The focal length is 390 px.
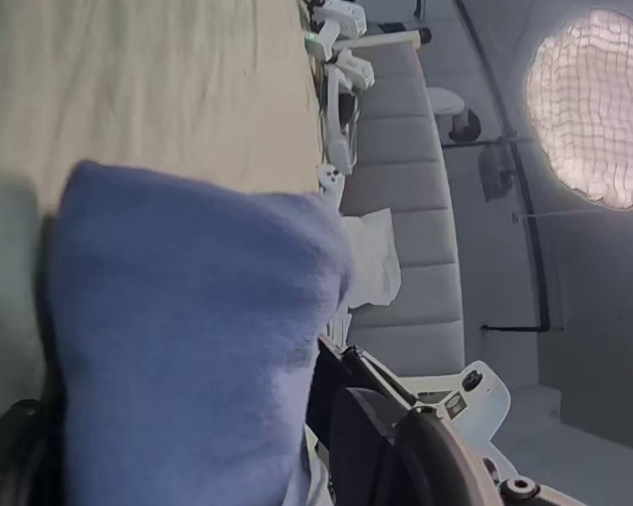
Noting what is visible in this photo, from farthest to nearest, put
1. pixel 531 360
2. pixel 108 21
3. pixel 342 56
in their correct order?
1. pixel 531 360
2. pixel 342 56
3. pixel 108 21

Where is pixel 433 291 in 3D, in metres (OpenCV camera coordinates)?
(0.337, 0.110, 1.092)

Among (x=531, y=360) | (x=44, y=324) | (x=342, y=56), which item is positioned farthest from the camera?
(x=531, y=360)

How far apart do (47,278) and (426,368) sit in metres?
1.086

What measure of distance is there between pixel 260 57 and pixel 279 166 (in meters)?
0.109

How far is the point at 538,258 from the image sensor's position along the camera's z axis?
5.638 meters

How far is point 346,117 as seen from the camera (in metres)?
0.992

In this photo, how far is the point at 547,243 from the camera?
5.649 meters

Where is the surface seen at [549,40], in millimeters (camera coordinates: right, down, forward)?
(1068, -875, 1361)

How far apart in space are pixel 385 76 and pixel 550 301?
222.10 inches

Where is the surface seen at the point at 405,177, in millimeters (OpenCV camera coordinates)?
(275, -224, 1162)

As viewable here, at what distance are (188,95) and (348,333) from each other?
0.982 metres

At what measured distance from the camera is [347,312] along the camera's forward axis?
109.6 cm

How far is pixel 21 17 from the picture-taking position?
0.208ft

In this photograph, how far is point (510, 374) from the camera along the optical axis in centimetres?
544.0

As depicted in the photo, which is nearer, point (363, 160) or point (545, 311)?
point (363, 160)

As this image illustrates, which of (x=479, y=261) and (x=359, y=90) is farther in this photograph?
(x=479, y=261)

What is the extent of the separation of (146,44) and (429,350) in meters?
1.069

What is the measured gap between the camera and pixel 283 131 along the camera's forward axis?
0.421 m

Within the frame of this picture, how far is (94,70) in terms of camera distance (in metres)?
0.096

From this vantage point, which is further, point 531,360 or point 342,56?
point 531,360

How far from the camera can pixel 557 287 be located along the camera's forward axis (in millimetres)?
5489
